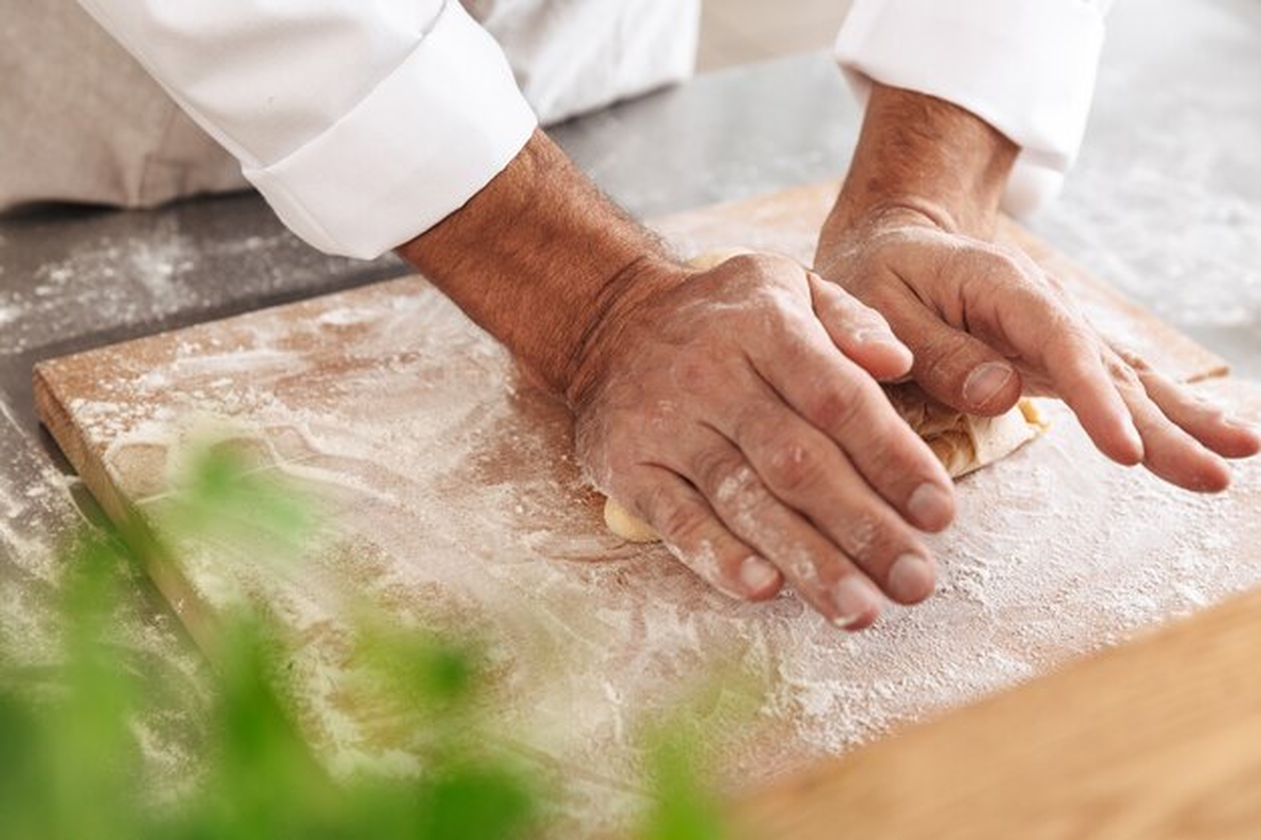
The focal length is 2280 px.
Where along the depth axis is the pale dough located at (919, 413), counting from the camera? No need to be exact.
77 cm
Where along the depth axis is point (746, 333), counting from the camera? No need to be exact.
71 cm
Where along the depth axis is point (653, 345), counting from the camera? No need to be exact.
73 cm
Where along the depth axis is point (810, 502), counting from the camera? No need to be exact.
68 cm
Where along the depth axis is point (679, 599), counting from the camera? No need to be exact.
72 cm
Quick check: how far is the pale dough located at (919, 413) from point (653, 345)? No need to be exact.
10 cm
